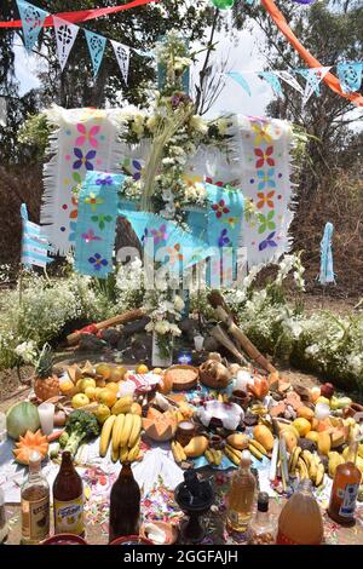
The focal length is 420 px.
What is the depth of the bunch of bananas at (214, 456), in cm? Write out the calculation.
Edges: (213, 448), (213, 465)
Actual span ~ 12.3 cm
Apparent span = 465 - 448 = 17 px
Distance from the camera = focal length * actual span / apparent span = 420 * 12.3 / 17 = 303.9 cm
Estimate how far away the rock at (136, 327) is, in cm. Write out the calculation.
Edges: (120, 332), (148, 321)
Actual span ~ 36.2 cm
Apparent span = sqrt((148 - 120)**2 + (332 - 321)**2) = 30 px
Distance from the camera = focal length * actual span / apparent span = 420 * 36.2 / 30 = 506.8 cm
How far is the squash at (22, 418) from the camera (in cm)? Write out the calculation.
Edges: (18, 402), (18, 439)
Actual span ~ 27.1 cm
Apparent span = 439 - 402 = 37 px
Distance from the camera = focal length * actual span / apparent span = 420 * 27.1 / 37 = 307.6 cm
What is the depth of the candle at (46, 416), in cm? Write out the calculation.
Edges: (47, 402), (47, 435)
Actual span ~ 24.5 cm
Apparent span = 435 - 402 = 33 px
Distance from the camera = focal length * actual span / apparent span = 420 * 24.5 / 33 = 311.8 cm
